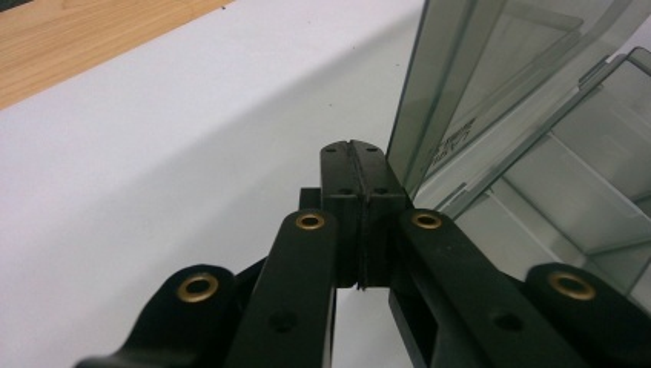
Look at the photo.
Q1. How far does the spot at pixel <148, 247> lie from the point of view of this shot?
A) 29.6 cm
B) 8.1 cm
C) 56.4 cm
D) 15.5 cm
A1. D

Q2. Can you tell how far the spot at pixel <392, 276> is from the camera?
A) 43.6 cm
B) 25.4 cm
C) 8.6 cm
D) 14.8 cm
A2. C

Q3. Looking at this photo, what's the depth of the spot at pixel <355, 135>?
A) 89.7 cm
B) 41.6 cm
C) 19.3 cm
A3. C

